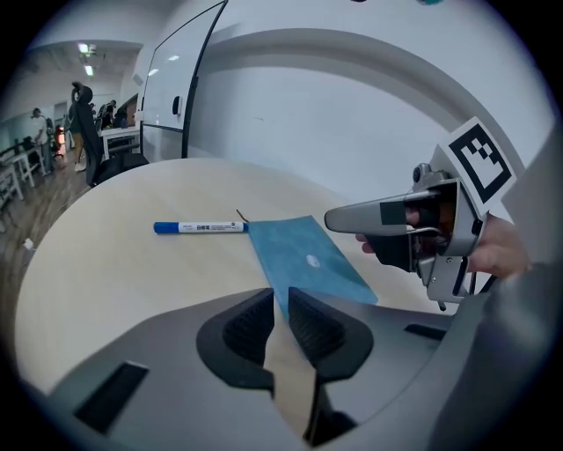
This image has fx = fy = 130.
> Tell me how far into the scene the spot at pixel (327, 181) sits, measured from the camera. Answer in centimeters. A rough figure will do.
~72 cm
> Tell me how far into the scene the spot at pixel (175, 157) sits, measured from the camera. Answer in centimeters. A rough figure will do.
~127 cm
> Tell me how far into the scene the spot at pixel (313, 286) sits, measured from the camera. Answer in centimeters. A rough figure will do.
~17 cm
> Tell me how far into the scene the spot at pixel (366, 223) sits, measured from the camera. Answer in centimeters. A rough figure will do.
~12 cm
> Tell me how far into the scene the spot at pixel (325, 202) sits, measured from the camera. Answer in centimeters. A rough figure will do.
~51 cm
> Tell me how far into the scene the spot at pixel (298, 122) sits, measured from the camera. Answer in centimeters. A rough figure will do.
~65 cm
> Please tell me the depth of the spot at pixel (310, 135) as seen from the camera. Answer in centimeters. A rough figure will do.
~66 cm
